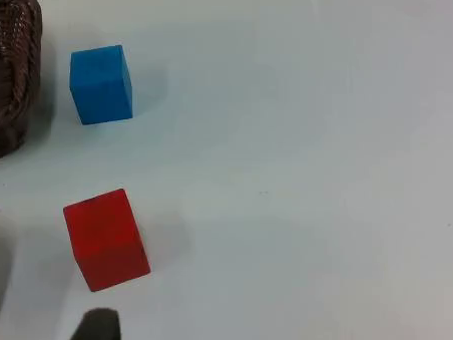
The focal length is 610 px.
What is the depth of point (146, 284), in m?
0.456
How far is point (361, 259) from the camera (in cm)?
44.0
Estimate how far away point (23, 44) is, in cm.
57.6
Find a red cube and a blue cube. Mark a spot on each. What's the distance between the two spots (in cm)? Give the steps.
Red cube: at (106, 239), depth ≈ 42.9 cm
Blue cube: at (100, 84), depth ≈ 54.0 cm
Offset in the image plane ≈ 12.7 cm
Depth offset = 54.0 - 42.9 = 11.1 cm
Distance = √(offset in the image plane² + depth offset²) = √(12.7² + 11.1²) = 16.9 cm
